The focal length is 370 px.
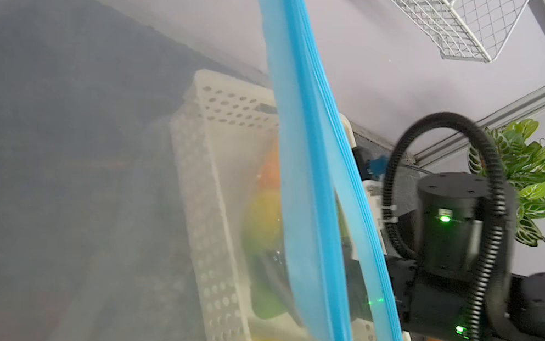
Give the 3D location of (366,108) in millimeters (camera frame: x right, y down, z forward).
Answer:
(195, -116, 744)

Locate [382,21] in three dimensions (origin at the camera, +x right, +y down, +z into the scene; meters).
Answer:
(0.172, -0.212, 0.567)

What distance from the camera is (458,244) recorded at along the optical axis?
21.7 cm

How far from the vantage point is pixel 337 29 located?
0.574 m

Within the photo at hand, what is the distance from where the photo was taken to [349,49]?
608 mm

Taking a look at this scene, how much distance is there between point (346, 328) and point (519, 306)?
7.50 inches

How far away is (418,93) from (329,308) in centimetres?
70.3

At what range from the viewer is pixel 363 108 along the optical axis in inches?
29.26

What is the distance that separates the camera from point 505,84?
0.700 metres

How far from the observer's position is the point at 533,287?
213mm

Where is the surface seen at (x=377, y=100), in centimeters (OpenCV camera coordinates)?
(21.4, -13.0, 72.4)

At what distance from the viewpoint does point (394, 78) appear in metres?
0.674

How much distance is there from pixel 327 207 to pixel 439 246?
16.8 cm

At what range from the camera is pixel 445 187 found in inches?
8.72

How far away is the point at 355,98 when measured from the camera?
0.711 m

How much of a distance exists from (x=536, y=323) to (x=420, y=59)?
526 mm
